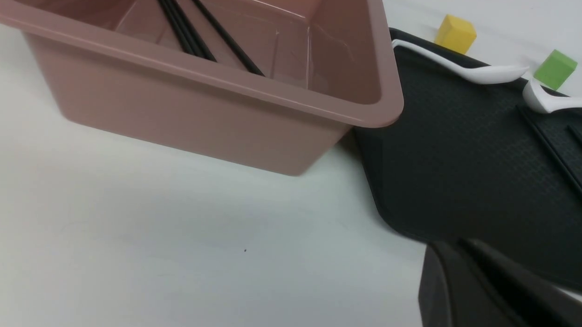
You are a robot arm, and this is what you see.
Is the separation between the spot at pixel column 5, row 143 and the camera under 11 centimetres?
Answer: no
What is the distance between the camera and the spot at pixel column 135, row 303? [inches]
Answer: Approximately 8.4 inches.
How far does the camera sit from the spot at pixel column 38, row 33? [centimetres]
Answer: Its depth is about 19.4 centimetres.
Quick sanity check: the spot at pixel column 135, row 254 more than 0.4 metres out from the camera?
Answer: no
